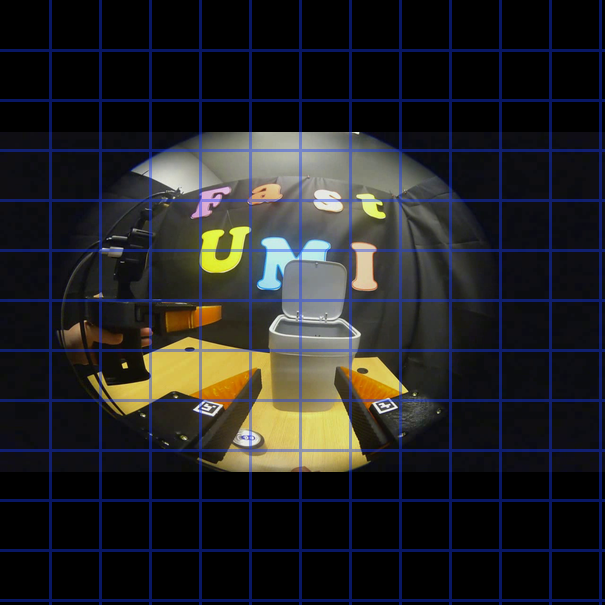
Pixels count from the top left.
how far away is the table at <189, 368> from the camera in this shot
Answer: 0.424m
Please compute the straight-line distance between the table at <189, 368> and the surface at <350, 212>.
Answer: 1.196m
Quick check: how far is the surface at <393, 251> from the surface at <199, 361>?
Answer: 1.183m
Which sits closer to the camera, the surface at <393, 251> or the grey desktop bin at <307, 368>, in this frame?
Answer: the grey desktop bin at <307, 368>
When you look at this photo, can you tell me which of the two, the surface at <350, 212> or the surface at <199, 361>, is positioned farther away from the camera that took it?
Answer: the surface at <350, 212>
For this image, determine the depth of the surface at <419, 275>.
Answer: 0.663m
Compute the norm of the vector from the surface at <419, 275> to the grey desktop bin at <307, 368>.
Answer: 0.869m
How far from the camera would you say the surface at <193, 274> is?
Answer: 0.642m
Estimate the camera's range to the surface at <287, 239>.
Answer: 0.680m
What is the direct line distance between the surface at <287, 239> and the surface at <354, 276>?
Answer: 0.400m
